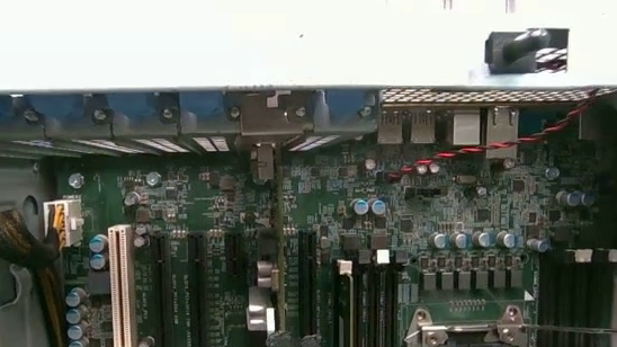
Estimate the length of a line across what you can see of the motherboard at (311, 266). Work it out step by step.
True size ≈ 27.7 cm
Opposite edges: (61, 265), (539, 267)
Size in the image = √((539 - 61)² + (267 - 265)²) = 478 px
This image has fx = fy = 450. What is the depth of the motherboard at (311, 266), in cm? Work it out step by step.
Depth = focal length · true size / size in the image = 450 · 27.7 / 478 = 26.1 cm
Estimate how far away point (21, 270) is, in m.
0.200
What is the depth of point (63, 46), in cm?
9.4
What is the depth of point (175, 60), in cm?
9.6
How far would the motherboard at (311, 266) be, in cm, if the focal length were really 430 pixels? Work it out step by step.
Depth = focal length · true size / size in the image = 430 · 27.7 / 478 = 24.9 cm
